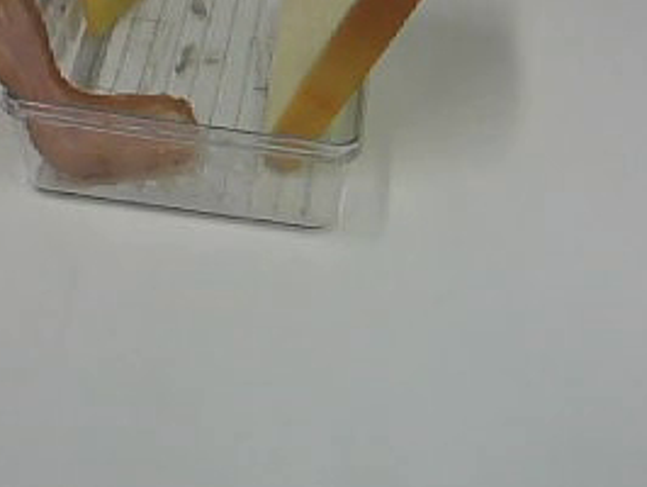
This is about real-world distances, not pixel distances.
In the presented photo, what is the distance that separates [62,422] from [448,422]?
0.13 m

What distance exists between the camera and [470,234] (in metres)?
0.48

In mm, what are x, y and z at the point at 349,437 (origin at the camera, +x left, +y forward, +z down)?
(-9, 411, 66)

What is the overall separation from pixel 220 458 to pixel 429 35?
24.6cm

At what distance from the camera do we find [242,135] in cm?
44.7

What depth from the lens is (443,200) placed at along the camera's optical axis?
1.617ft

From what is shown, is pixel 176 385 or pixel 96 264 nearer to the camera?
pixel 176 385

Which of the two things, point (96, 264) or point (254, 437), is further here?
point (96, 264)

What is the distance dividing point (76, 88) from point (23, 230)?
6.0 cm

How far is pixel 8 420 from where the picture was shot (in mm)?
402

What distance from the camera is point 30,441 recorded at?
39.7 cm

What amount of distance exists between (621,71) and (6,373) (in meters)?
0.31

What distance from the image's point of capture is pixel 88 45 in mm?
529

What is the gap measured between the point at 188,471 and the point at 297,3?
8.51 inches

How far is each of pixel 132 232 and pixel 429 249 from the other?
115 mm

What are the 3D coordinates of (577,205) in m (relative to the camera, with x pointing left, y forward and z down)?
(-0.102, 0.498, -0.015)

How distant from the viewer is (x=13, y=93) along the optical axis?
17.27 inches

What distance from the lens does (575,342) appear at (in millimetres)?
450

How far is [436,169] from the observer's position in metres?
0.50

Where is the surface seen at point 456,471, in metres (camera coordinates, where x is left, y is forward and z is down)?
(-0.044, 0.407, 0.076)
